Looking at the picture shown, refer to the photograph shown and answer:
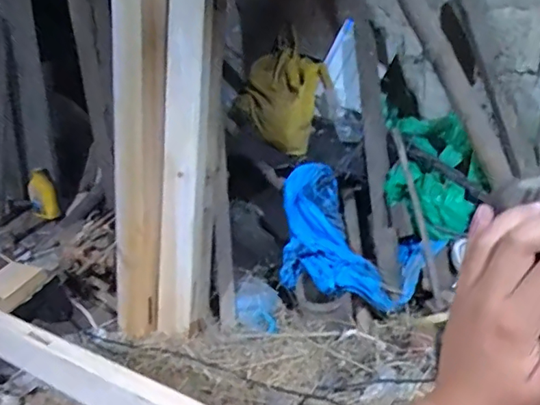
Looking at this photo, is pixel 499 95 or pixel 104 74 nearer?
pixel 499 95

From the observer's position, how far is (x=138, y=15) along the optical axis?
1381 mm

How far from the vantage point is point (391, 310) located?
1341 mm

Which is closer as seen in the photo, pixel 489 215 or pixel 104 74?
pixel 489 215

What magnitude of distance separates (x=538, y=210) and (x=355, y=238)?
1218mm

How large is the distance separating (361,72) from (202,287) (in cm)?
77.9

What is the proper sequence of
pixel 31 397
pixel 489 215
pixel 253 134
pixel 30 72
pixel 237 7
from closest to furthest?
pixel 489 215, pixel 31 397, pixel 253 134, pixel 237 7, pixel 30 72

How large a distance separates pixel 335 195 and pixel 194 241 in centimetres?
43.8

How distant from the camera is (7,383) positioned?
1296 millimetres

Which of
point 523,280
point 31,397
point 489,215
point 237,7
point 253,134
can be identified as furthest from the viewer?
point 237,7

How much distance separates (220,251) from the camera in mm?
1488

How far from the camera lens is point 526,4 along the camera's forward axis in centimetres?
135.5

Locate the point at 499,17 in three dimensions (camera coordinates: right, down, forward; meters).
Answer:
(0.616, -0.497, 1.392)

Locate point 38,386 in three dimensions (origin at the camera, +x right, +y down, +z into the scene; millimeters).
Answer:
(-567, 451, 1303)

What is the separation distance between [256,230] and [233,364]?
626mm

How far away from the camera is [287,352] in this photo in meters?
1.24

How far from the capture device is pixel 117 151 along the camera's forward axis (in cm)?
151.9

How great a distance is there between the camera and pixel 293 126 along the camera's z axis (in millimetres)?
1628

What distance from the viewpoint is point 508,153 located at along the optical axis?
54.06 inches

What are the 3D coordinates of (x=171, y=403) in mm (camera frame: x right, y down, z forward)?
(-160, 329, 860)

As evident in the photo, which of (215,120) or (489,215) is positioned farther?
(215,120)

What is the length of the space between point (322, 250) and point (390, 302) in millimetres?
223
